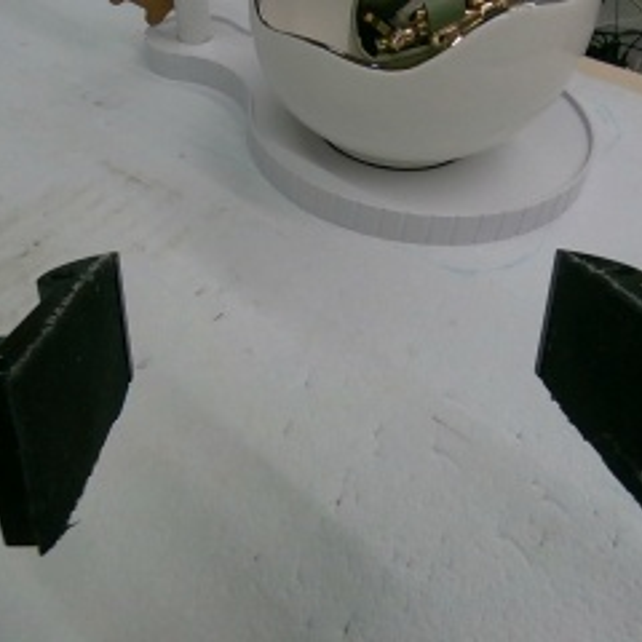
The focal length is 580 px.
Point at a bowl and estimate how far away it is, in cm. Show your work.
Location: (415, 108)
Edges: (271, 84), (565, 84)
Apparent size = 565 − 271 = 294 px
Actual size ≈ 11.0 cm
Depth = focal length × actual size ÷ apparent size = 580 × 11.0 ÷ 294 = 21.7 cm
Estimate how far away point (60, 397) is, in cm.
8.3
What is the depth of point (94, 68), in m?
0.337
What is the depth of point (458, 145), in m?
0.221
